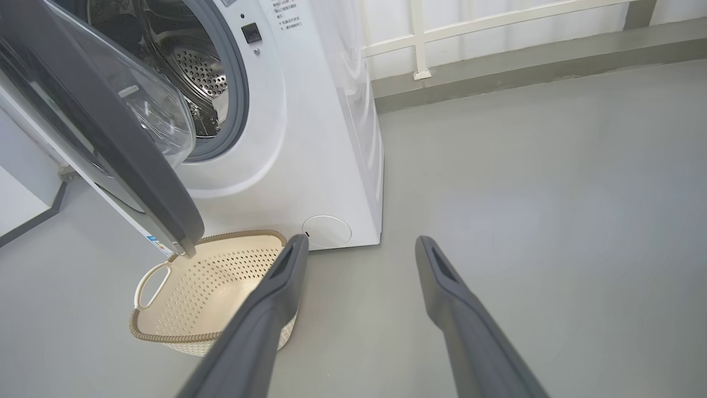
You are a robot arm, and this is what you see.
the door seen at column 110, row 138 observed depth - 20 cm
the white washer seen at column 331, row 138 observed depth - 41 cm
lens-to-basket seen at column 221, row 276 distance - 60 cm
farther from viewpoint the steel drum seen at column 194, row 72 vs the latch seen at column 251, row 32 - The steel drum
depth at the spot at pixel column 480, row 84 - 94 cm
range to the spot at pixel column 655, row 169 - 51 cm
